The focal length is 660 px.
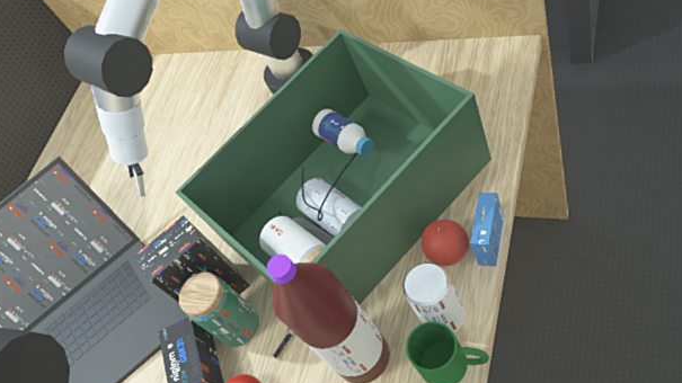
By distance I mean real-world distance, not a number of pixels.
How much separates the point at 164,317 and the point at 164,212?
239 millimetres

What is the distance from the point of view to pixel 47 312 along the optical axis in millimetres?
1241

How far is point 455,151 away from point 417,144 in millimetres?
162

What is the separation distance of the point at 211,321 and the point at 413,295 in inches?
12.41

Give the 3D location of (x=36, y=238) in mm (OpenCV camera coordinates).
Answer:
(-555, 85, 1206)

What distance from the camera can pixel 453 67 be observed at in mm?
1252

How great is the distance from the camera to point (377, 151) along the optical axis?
3.937 ft

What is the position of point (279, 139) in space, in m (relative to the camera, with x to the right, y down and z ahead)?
(-0.110, -0.093, 1.173)

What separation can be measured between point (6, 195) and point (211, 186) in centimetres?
61.7

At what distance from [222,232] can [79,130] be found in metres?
0.72

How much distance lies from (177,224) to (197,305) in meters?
0.14

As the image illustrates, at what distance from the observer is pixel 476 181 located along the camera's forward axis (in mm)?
1098

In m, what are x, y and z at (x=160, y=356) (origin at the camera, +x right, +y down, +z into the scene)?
(-0.308, 0.282, 1.121)

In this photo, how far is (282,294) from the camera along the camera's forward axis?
0.78 m

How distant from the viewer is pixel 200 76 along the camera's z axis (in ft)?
4.90

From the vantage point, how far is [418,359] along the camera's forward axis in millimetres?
949

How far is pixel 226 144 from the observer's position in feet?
3.60

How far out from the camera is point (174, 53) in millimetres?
1571
